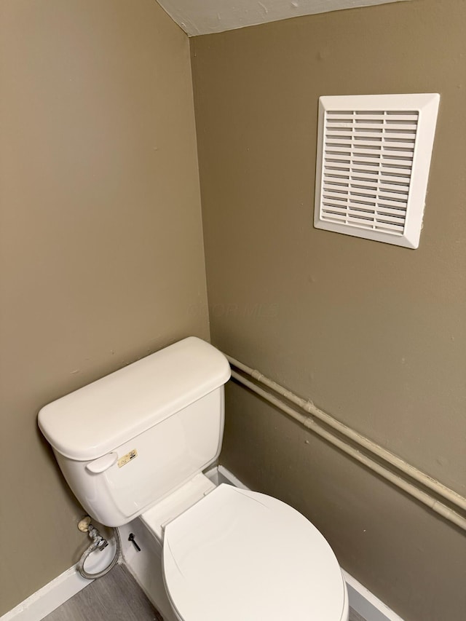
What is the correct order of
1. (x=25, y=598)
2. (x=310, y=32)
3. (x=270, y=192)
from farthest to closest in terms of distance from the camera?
(x=25, y=598) > (x=270, y=192) > (x=310, y=32)

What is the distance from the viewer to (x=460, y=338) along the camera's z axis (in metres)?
0.88

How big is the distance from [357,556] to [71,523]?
84 cm

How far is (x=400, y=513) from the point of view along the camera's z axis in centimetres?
113

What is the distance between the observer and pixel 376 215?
91 cm

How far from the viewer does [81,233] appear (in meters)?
1.11

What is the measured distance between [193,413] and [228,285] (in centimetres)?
38

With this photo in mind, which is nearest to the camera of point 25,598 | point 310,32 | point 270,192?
point 310,32

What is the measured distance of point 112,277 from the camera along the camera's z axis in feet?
3.97

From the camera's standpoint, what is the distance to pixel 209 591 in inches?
40.3

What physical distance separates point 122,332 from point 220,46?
0.76m

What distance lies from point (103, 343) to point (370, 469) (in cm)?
76

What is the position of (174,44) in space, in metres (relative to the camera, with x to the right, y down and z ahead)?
(-0.14, -0.65, 1.14)

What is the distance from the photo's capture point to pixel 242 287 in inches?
51.9

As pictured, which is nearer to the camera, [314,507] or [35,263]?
[35,263]

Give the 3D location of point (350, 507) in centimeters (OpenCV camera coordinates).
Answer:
(32, 54, 127)

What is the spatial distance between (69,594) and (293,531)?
82 centimetres

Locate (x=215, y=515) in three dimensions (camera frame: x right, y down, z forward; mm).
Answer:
(-46, 523, 1193)

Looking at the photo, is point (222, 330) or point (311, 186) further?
point (222, 330)

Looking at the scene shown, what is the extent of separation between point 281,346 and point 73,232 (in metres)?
0.61

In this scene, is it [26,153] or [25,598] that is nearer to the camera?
[26,153]

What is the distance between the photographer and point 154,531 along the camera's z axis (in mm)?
1198

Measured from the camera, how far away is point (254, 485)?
5.31ft
